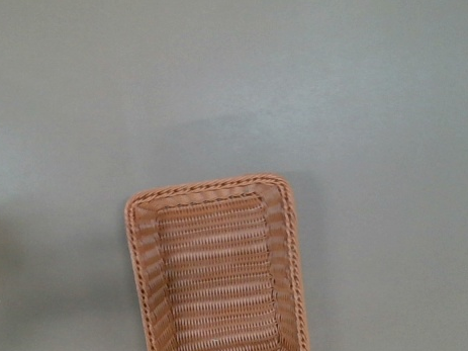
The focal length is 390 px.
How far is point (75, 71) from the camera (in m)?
0.605
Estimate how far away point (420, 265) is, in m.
0.620
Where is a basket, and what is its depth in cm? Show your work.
Location: (213, 244)
Edge pixels: (140, 301), (300, 279)
Span in pixels = √((300 − 140)² + (301 − 279)²) = 162 px
Physical span ≈ 24.3 cm
Depth = focal length × physical span ÷ span in pixels = 390 × 24.3 ÷ 162 = 58.5 cm
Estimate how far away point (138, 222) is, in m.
0.593
